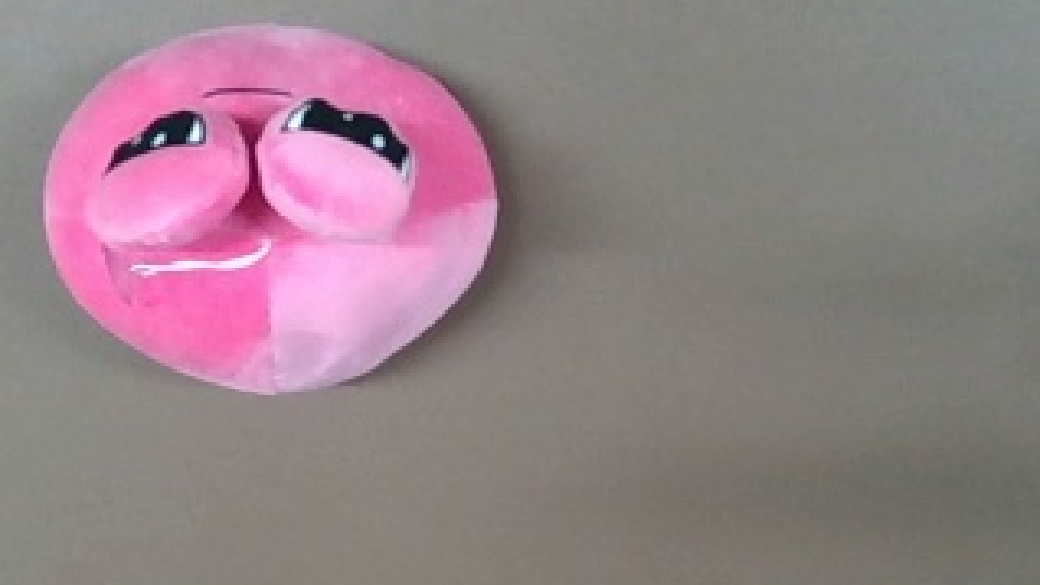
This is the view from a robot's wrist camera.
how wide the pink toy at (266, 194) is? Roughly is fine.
7 inches
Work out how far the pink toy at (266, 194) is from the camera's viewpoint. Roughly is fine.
18 inches
